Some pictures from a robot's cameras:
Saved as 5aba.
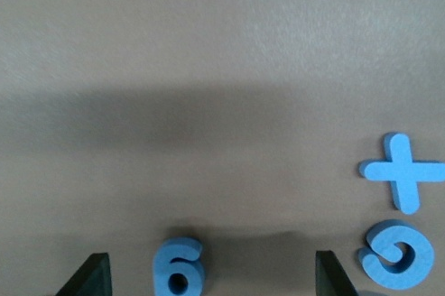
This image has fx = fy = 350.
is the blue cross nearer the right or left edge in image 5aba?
right
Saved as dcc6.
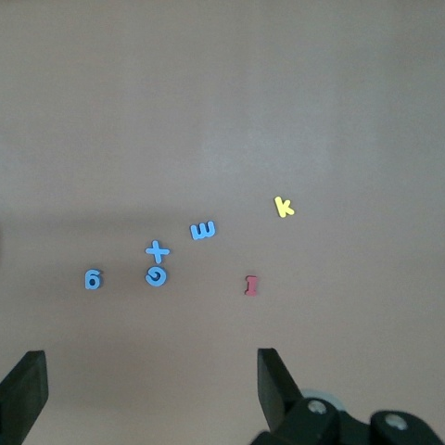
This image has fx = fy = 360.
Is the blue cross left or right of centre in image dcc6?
left
